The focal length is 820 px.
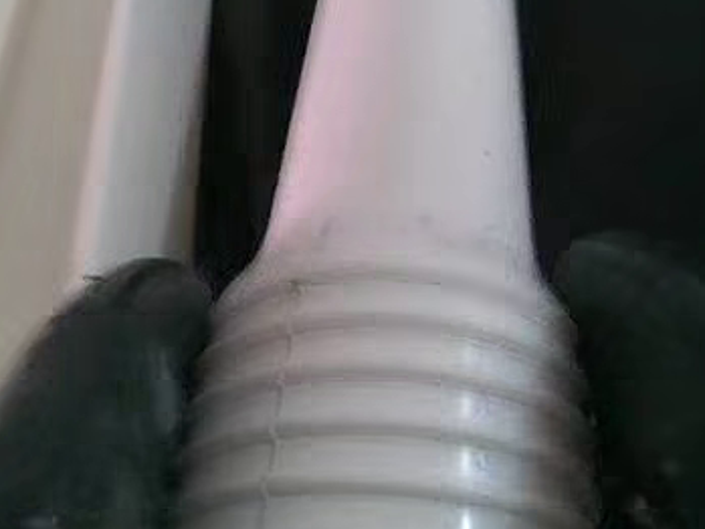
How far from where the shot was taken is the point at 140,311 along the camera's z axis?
7.9cm

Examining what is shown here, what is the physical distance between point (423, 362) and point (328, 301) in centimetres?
1.2

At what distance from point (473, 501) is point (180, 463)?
2.8 centimetres

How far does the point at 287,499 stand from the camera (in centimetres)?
7.2

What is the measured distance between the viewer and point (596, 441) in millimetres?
83

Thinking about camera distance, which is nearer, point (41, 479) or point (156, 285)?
point (41, 479)

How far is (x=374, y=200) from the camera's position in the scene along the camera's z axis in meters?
0.094

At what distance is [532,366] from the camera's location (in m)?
0.082

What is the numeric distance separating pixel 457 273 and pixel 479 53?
1.76 inches

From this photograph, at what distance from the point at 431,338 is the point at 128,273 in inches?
1.32

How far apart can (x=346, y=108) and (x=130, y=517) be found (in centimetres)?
6.1

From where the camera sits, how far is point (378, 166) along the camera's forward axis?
3.88 inches

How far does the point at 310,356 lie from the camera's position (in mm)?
79

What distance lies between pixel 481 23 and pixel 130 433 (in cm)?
8.0

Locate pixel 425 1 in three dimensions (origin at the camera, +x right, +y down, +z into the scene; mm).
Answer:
(11, -39, 118)

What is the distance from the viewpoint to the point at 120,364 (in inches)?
2.82

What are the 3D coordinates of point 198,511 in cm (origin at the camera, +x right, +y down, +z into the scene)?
(-1.4, 2.2, 7.5)

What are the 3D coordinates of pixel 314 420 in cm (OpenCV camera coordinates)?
(-0.4, 1.4, 7.5)

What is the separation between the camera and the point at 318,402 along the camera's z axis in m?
0.076

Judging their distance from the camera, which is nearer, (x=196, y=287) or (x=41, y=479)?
(x=41, y=479)
